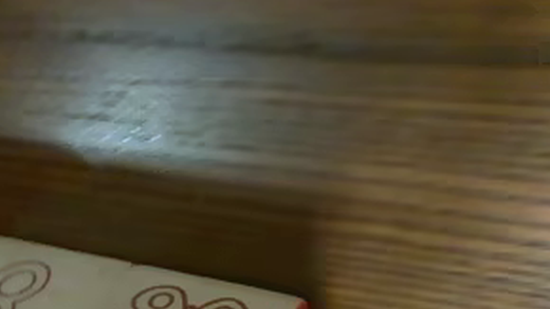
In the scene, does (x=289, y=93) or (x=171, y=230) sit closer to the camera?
(x=289, y=93)

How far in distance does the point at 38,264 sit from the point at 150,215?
0.94 inches

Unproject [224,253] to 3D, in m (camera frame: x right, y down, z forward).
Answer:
(-0.008, 0.016, 0.096)

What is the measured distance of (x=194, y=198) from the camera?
0.093m

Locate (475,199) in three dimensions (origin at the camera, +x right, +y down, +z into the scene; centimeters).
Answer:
(2.5, 0.6, 7.4)

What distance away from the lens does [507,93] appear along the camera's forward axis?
0.066 m

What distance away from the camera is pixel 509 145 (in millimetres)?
69

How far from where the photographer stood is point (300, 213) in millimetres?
86

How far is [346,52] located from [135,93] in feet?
0.106

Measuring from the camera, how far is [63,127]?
9.7 centimetres

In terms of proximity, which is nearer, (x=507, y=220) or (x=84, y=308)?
(x=507, y=220)

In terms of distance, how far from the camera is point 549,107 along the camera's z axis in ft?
0.213

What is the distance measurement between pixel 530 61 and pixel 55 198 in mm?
78

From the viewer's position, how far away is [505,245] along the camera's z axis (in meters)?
0.075

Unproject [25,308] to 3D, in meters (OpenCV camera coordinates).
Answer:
(-0.039, 0.024, 0.098)

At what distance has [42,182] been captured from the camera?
0.346 ft

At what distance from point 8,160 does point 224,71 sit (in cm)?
4.8

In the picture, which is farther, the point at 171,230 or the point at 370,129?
the point at 171,230

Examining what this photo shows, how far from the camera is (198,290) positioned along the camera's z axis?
0.096 m

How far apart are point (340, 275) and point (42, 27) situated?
5.4 centimetres
